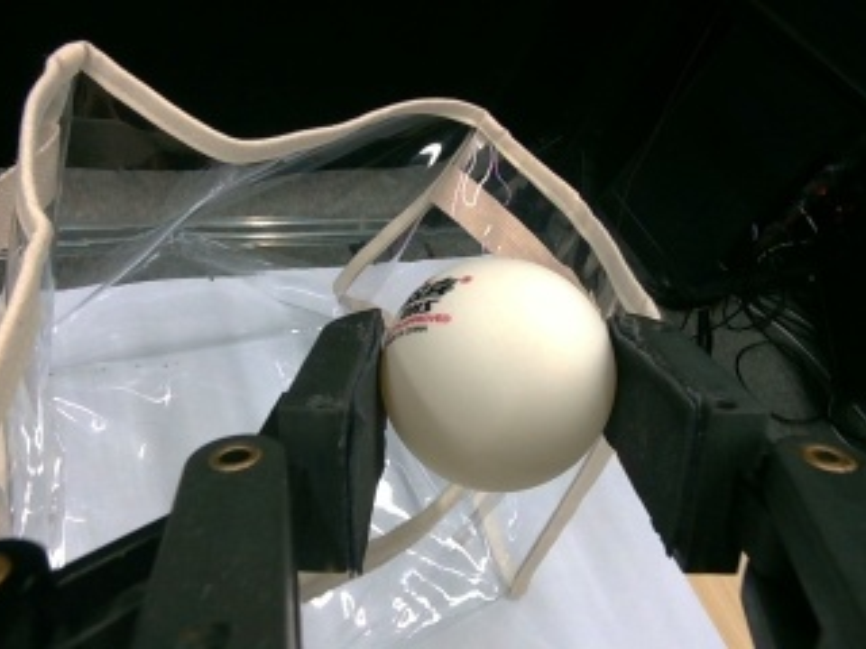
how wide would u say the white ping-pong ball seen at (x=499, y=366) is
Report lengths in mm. 37
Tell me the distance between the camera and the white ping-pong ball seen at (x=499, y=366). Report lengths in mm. 86
